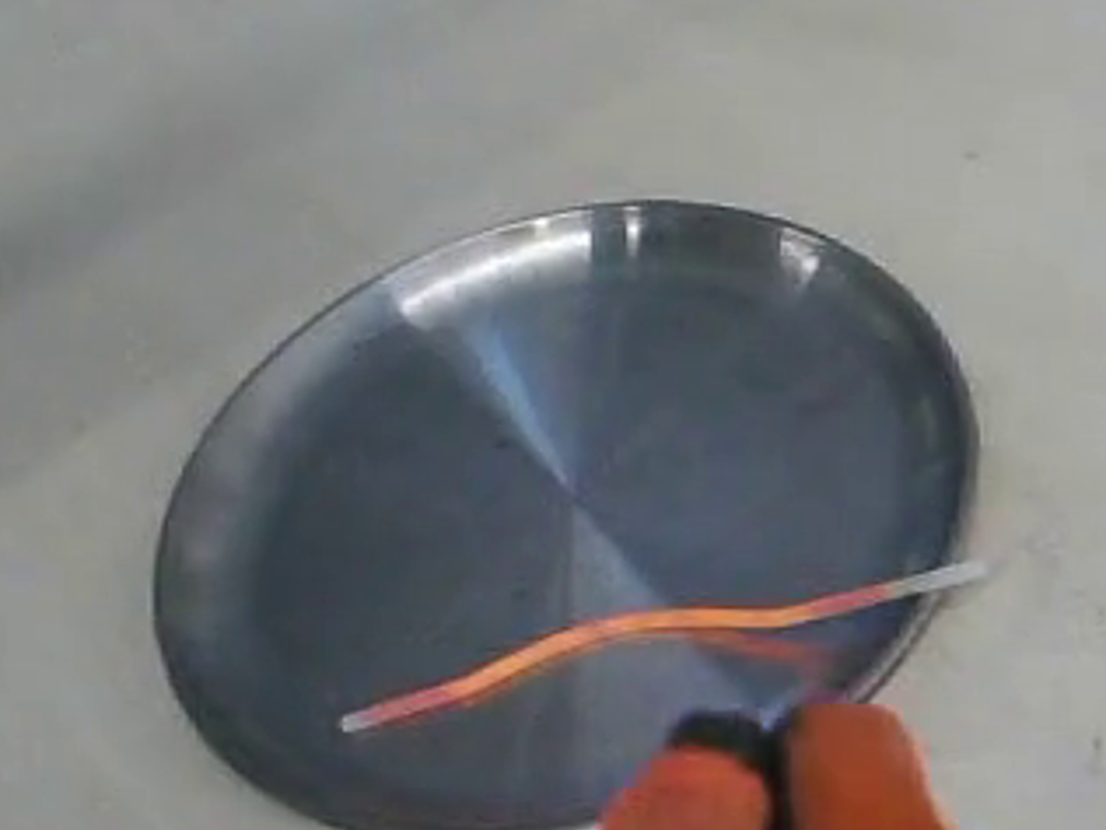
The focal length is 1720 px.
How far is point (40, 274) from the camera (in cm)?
70.3
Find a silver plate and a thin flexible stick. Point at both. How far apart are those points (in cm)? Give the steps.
Silver plate: at (586, 415), depth ≈ 59.2 cm
Thin flexible stick: at (645, 625), depth ≈ 52.5 cm
Offset across the image ≈ 6.8 cm
Depth offset = 59.2 - 52.5 = 6.7 cm
Total distance = √(offset across the image² + depth offset²) = √(6.8² + 6.7²) = 9.5 cm
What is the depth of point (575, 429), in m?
0.588
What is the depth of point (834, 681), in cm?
49.8
